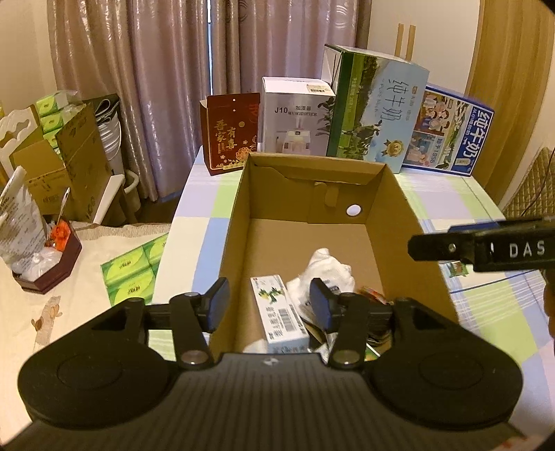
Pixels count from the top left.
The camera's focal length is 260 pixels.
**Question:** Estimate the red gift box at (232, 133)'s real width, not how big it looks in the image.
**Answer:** Roughly 0.112 m

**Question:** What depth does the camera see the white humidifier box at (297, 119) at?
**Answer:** Roughly 0.472 m

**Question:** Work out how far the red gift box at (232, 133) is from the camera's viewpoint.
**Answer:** Roughly 0.490 m

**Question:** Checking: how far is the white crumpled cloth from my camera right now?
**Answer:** Roughly 0.306 m

